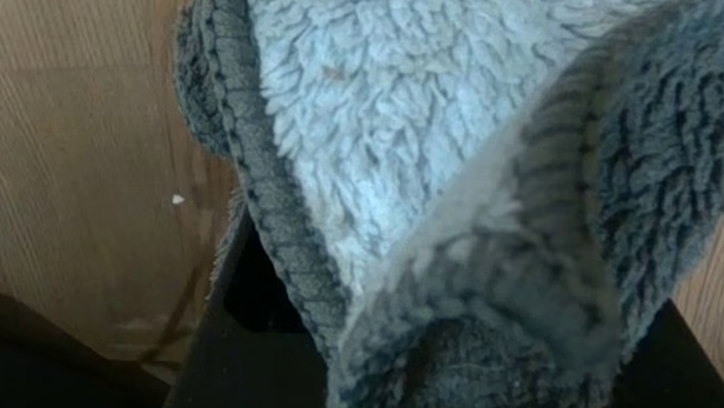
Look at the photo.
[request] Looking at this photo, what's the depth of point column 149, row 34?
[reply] ~0.446 m
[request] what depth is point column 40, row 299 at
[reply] ~0.539 m
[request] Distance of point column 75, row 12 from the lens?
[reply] ~0.439 m
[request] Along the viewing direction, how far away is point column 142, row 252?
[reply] ~0.520 m
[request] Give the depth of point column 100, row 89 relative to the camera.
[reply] ~0.463 m
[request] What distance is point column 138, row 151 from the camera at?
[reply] ~0.483 m
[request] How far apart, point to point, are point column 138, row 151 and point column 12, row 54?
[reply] ~0.095 m
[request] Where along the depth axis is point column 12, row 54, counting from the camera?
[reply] ~0.451 m
